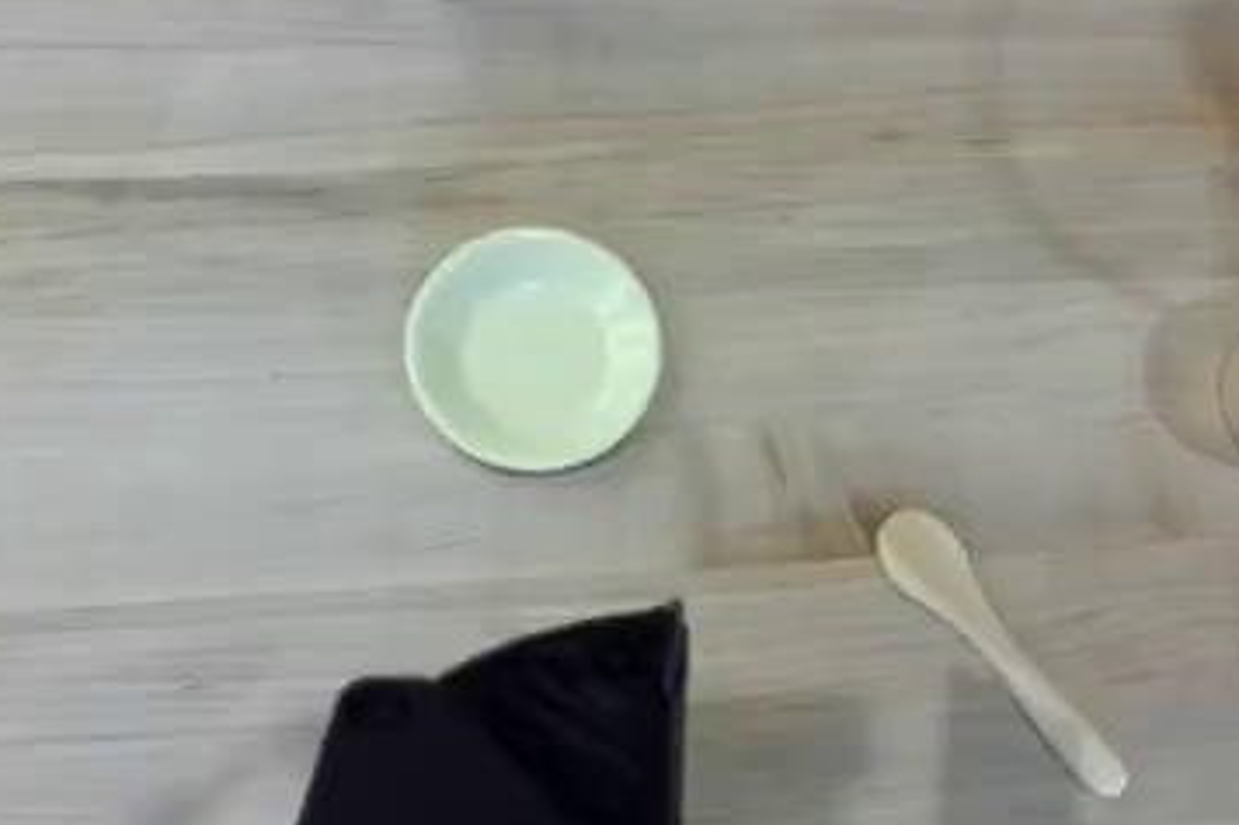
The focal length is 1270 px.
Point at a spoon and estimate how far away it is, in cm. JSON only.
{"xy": [917, 541], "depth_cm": 40.4}
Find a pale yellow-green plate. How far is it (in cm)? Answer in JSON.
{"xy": [537, 339], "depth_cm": 40.5}
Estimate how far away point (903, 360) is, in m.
0.421
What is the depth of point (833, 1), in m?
0.444
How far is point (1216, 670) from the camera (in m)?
0.412
